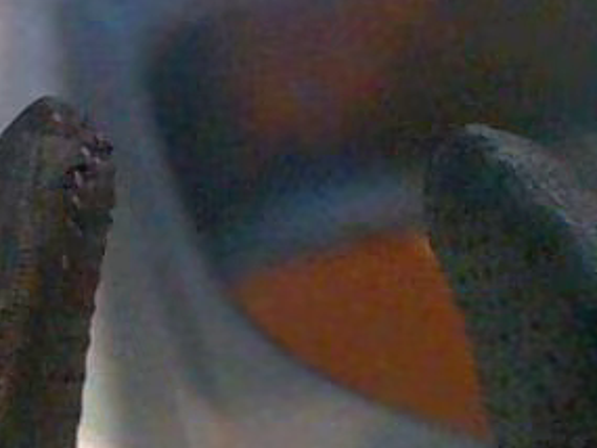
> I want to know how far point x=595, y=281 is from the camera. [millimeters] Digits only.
75
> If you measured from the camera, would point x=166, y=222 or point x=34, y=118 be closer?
point x=34, y=118
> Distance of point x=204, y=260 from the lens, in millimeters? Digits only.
249
